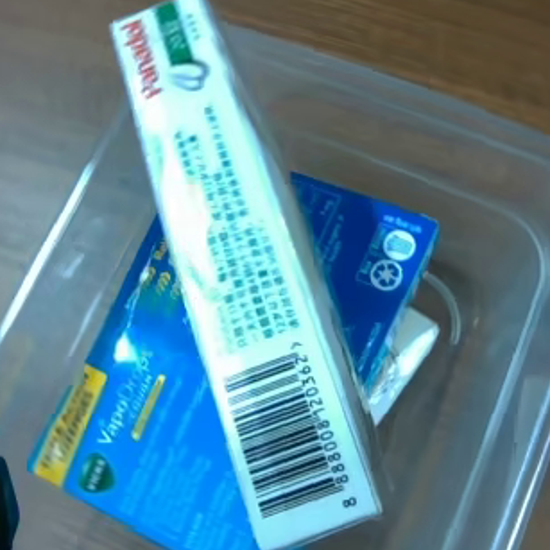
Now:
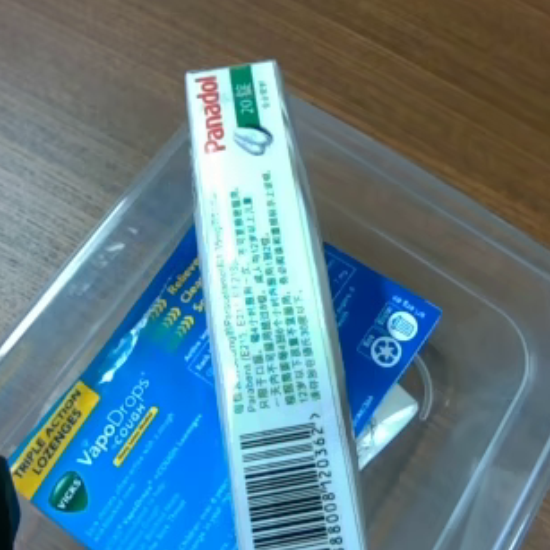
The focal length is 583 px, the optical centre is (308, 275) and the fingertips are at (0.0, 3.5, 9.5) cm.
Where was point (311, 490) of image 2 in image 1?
[304, 421]
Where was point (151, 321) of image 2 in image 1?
[143, 291]
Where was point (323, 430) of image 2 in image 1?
[307, 358]
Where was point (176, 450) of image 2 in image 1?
[190, 413]
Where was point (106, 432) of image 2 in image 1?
[120, 408]
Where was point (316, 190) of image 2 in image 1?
[284, 123]
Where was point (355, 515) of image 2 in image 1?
[355, 439]
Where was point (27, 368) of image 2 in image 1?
[35, 359]
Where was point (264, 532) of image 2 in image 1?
[262, 473]
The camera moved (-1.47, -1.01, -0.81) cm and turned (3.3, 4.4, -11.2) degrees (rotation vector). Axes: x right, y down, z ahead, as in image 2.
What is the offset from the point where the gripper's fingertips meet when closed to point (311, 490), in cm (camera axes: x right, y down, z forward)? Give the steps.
In image 1: (304, 421)
Lens distortion: small
With the camera's turn undone = (304, 421) rotated by (-3.3, -4.4, 11.2) degrees = (227, 450)
Shift in x = 227 - 311 = -84 px
Pixels from centre = 227 - 308 = -81 px
Depth = (focal length * move right - pixels from centre * move ahead) / shift = (583 * (-1.47) - (-81) * (-0.81)) / (-84) = (-857.01 - 65.61) / (-84) = -922.62 / (-84) = 11.0 cm
Right of the camera = (x - centre x) * depth / focal length = (311 - 308) * 11.0 / 583 = 0.1 cm
Down from the camera = (y - centre y) * depth / focal length = (490 - 275) * 11.0 / 583 = 4.1 cm
From the fingertips = (right, down, depth) - fingertips = (0.1, 4.1, 11.0) - (0.0, 3.5, 9.5) = (0.1, 0.6, 1.5) cm
Between the fingers? maybe
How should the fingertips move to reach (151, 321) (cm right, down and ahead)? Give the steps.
In image 1: (143, 291)
Lens distortion: small
With the camera's turn undone = (143, 291) rotated by (-3.3, -4.4, 11.2) degrees = (90, 288)
Shift in x = 90 - 151 = -61 px
Pixels from centre = 90 - 308 = -218 px
Depth = (focal length * move right - pixels from centre * move ahead) / shift = (583 * (-1.47) - (-218) * (-0.81)) / (-61) = (-857.01 - 176.58) / (-61) = -1033.59 / (-61) = 16.9 cm
Right of the camera = (x - centre x) * depth / focal length = (151 - 308) * 16.9 / 583 = -4.6 cm
Down from the camera = (y - centre y) * depth / focal length = (321 - 275) * 16.9 / 583 = 1.3 cm
From the fingertips = (right, down, depth) - fingertips = (-4.6, 1.3, 16.9) - (0.0, 3.5, 9.5) = (-4.6, -2.2, 7.4) cm
Between the fingers? no
